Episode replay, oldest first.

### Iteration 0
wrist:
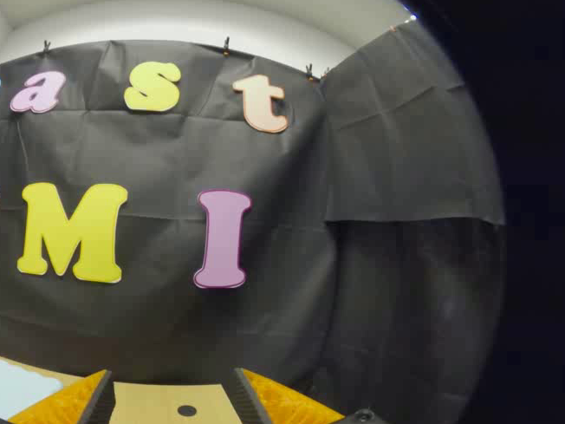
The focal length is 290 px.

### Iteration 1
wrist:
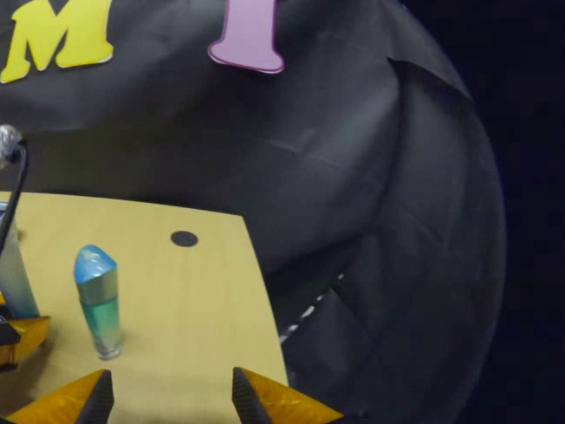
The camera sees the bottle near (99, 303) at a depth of 0.17m.
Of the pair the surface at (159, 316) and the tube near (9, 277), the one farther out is the surface at (159, 316).
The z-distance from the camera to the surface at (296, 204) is 0.69m.

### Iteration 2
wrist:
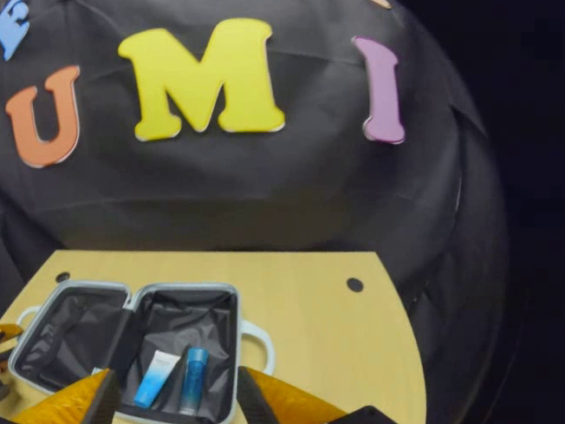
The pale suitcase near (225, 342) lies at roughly 0.43m from the camera.
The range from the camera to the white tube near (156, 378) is 0.34m.
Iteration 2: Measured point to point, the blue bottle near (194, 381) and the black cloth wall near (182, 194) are 0.50m apart.
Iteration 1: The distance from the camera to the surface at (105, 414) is 0.08m.
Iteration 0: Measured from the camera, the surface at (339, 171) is 1.08m away.
